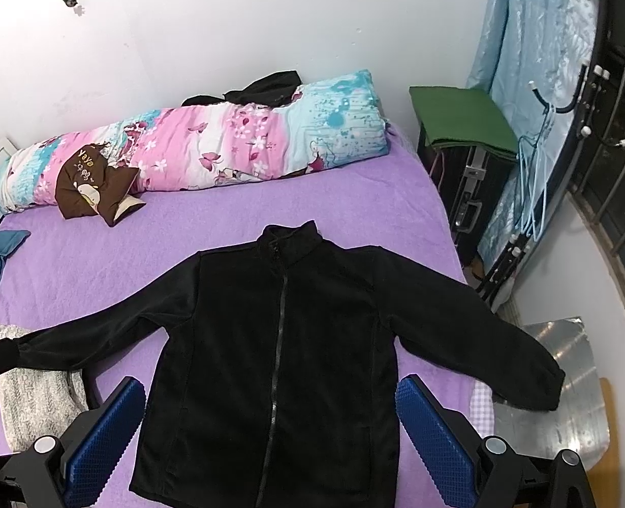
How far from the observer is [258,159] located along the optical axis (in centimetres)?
98.4

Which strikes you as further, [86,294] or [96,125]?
[96,125]

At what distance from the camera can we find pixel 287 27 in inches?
38.76

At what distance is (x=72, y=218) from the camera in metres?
1.005

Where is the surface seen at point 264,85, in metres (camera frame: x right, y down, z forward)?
(-0.167, -0.675, 1.102)

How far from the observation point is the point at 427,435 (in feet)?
0.270

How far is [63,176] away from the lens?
37.29 inches

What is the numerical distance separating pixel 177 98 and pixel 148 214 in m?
0.606

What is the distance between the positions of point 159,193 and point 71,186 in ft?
1.306

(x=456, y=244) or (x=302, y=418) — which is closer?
(x=302, y=418)

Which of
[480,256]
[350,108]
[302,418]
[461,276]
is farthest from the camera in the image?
[480,256]

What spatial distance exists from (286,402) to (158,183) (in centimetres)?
86.9

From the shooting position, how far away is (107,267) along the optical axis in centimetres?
82.2

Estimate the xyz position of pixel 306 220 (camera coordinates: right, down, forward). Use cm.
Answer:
(-1.5, -9.3, 87.7)

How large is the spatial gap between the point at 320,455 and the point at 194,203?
32.65 inches

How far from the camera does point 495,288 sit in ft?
2.729

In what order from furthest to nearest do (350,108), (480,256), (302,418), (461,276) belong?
(480,256) → (350,108) → (461,276) → (302,418)

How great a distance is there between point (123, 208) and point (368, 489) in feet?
3.588

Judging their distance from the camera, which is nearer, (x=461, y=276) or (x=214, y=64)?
(x=461, y=276)

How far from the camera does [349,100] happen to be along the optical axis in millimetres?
919

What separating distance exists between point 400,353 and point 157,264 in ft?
2.234

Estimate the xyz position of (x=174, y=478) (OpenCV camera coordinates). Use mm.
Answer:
(-259, 434, 447)

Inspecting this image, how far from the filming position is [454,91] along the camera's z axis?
3.453ft
